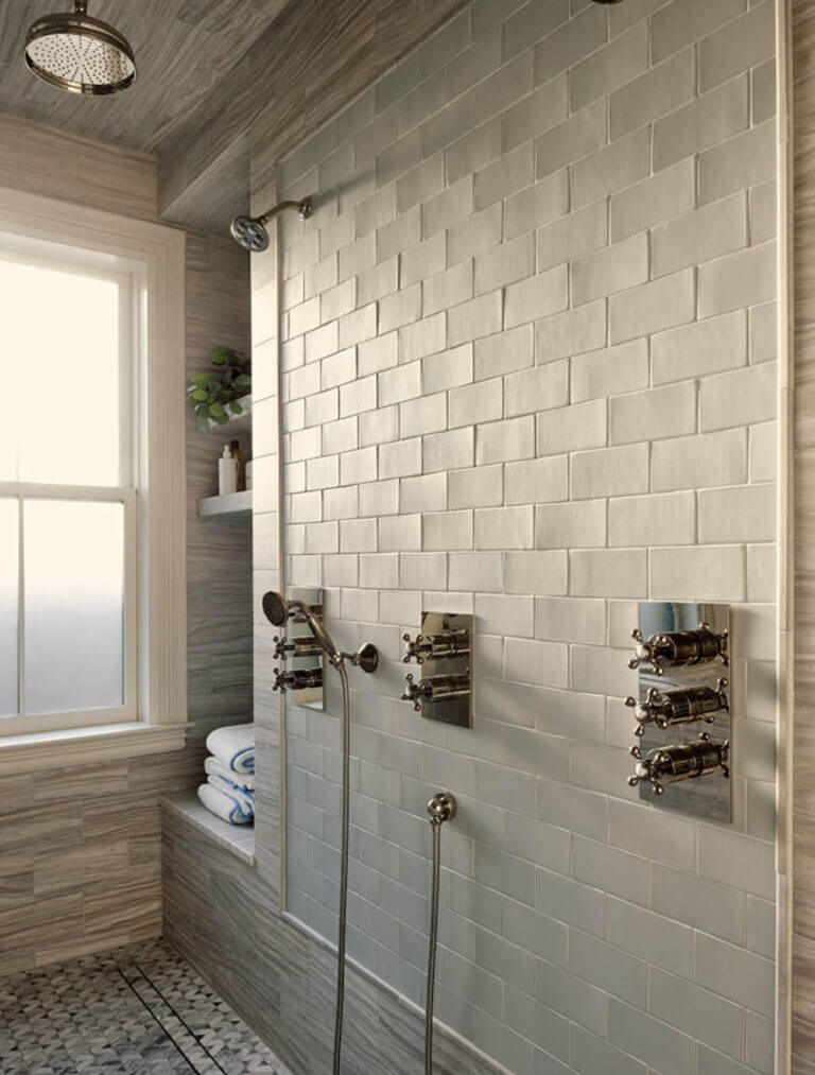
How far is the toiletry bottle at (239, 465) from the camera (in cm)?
269.1
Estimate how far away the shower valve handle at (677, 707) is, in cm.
104.0
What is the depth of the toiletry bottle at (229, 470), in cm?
265.2
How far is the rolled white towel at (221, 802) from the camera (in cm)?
240.0
